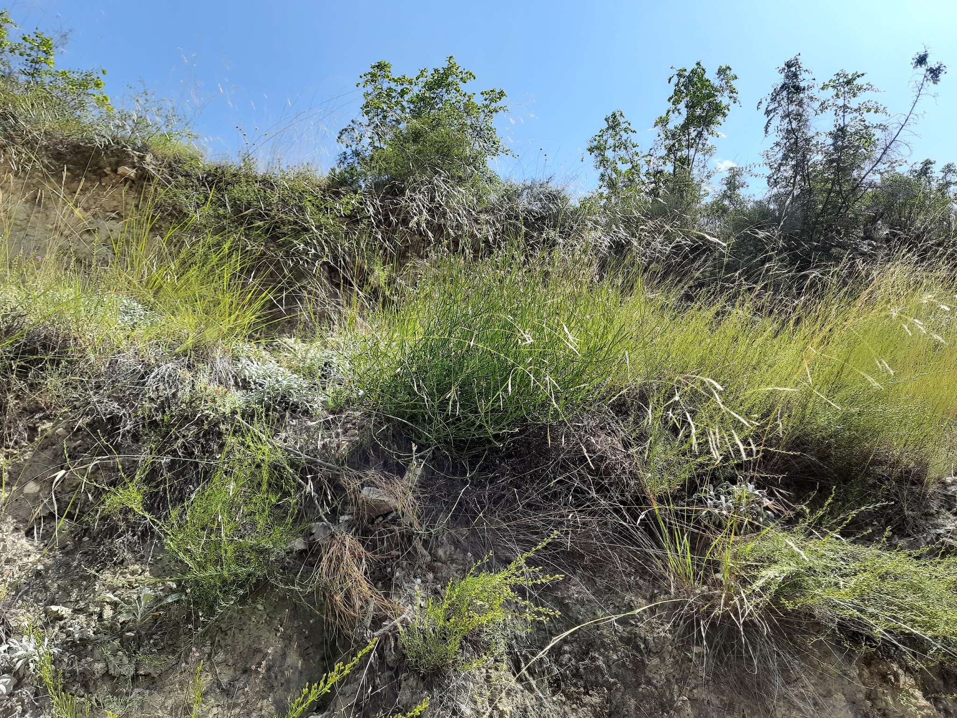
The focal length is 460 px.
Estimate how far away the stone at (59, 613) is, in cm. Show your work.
Edges: (44, 610), (72, 612)
Actual size ≈ 8.4 cm
Apparent size = sqrt((72 - 44)^2 + (612 - 610)^2) = 28 px
Depth = focal length * actual size / apparent size = 460 * 8.4 / 28 = 138.0 cm
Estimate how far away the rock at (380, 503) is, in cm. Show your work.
Edges: (358, 501), (398, 502)
Actual size ≈ 14.4 cm
Apparent size = sqrt((398 - 358)^2 + (502 - 501)^2) = 40 px
Depth = focal length * actual size / apparent size = 460 * 14.4 / 40 = 165.6 cm
